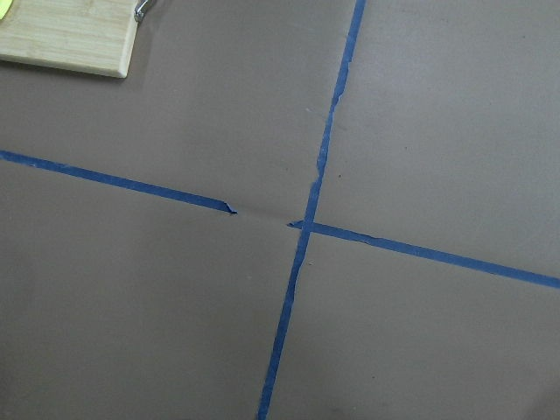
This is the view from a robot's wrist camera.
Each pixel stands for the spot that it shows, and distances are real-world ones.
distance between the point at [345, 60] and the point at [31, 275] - 40 centimeters.
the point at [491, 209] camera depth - 41 centimeters.
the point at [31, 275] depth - 42 centimeters.
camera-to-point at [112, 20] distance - 42 centimeters.
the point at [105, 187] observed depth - 42 centimeters.
